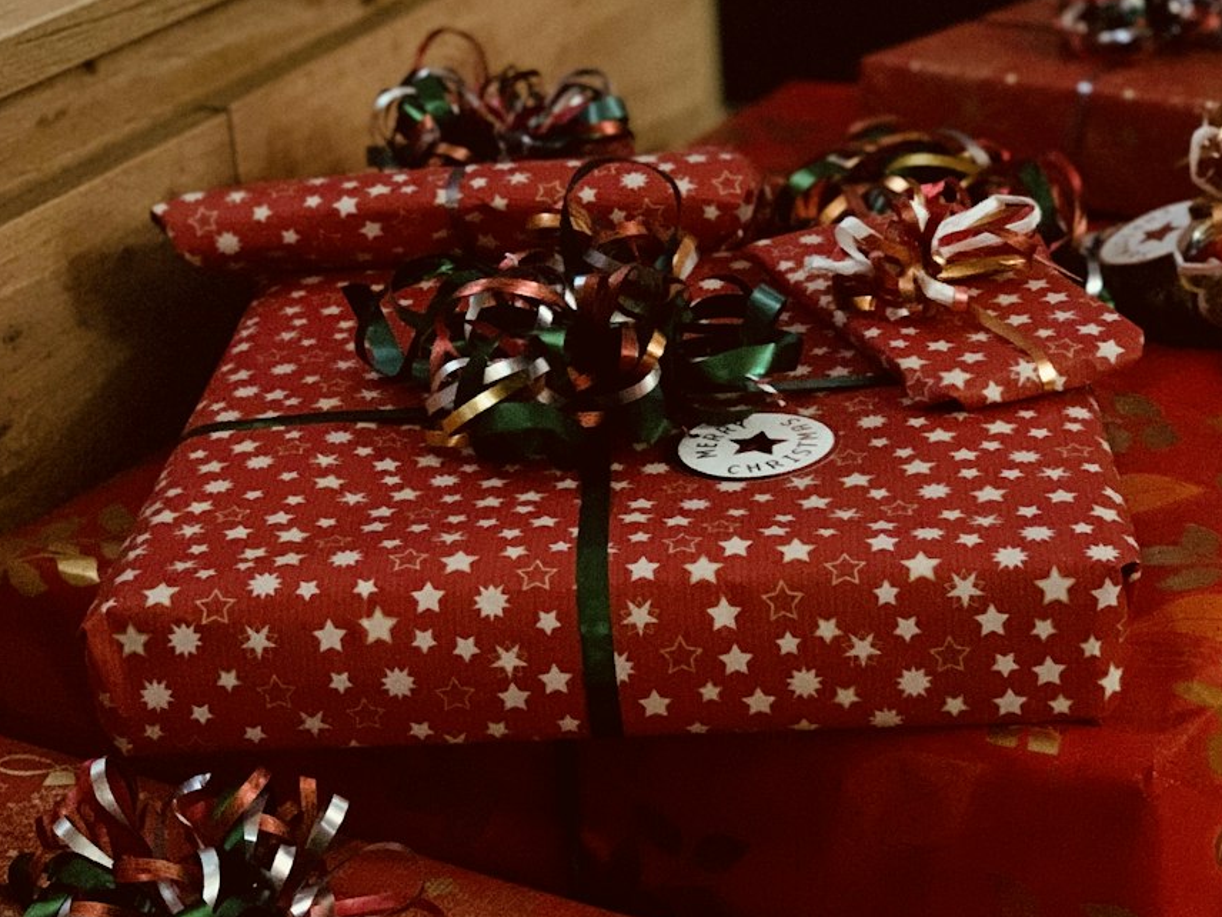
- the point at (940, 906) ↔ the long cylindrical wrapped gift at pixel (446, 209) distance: 34 cm
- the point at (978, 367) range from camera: 110 cm
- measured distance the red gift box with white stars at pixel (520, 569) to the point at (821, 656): 10 cm
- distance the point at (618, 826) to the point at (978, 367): 20 cm
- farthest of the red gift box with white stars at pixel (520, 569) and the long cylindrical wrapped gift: the long cylindrical wrapped gift
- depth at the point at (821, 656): 101 cm
